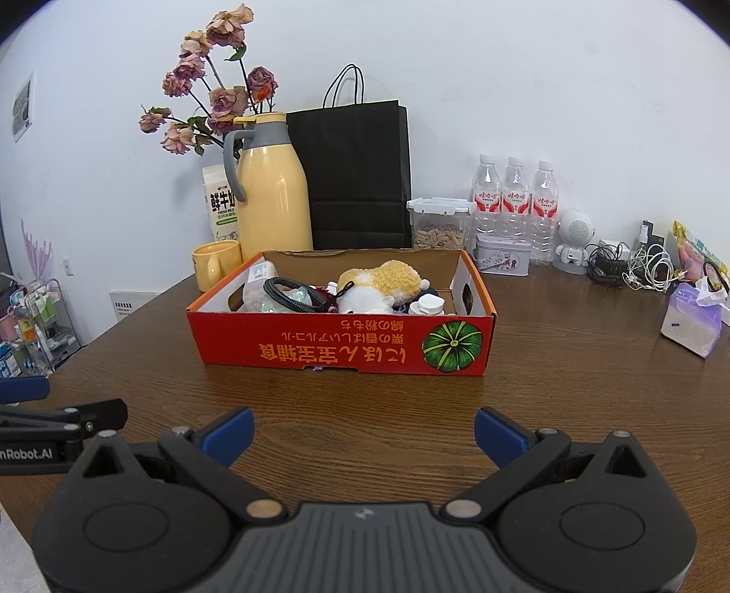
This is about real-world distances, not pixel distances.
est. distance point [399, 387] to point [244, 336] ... 170 mm
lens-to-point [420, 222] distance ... 611 mm
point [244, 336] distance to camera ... 345 mm
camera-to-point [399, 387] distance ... 330 mm
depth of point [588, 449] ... 76 mm
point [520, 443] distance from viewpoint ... 93 mm
